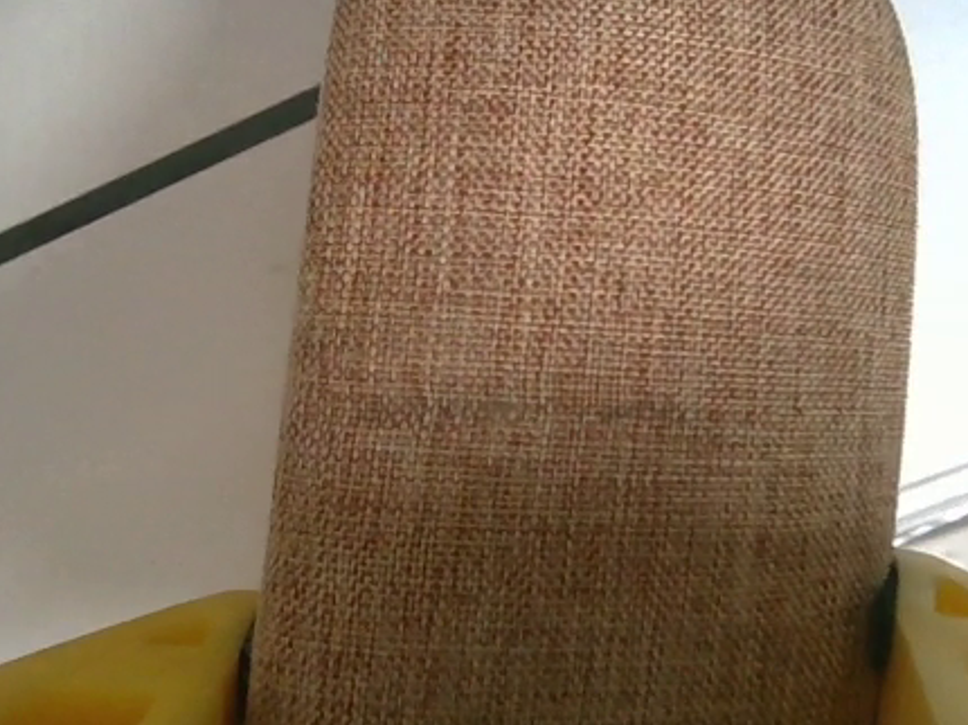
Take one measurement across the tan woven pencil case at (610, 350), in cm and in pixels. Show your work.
Physical size ~ 5.5 cm
Endpoints: (298, 323), (906, 377)
Size in the image = sqrt((906 - 298)**2 + (377 - 323)**2) = 610 px
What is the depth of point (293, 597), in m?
0.069
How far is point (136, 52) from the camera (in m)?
0.119
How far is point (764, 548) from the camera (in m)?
0.072
